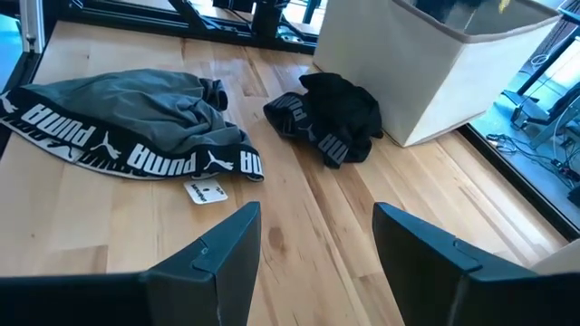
the PUMA garment at (136, 122) left/right of gripper - Left
tool tip to the PUMA garment at (136, 122) along axis - 21.6 centimeters
fingertips to the black garment at (331, 122) along approach axis - 33.7 centimeters
